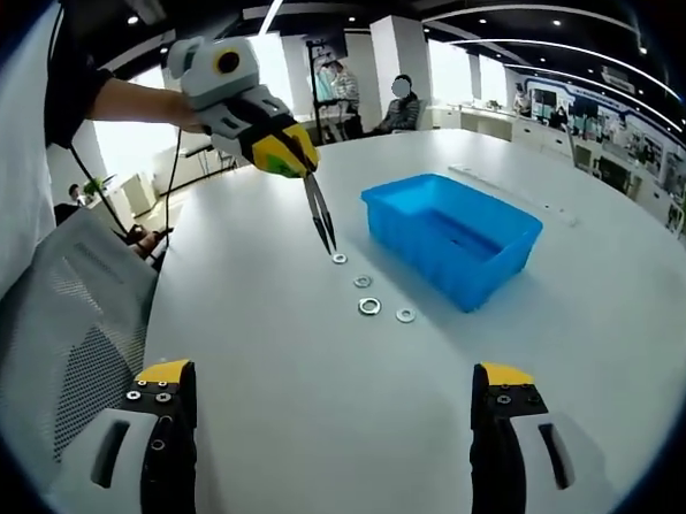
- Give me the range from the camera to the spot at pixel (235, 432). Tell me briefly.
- Looks like 11.6 cm.
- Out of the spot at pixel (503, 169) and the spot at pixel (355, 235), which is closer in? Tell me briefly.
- The spot at pixel (355, 235), I think.
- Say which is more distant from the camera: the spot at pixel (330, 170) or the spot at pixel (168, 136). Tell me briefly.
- The spot at pixel (168, 136) is deeper.
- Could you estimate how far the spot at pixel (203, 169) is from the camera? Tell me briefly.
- I'd estimate 352.5 cm.
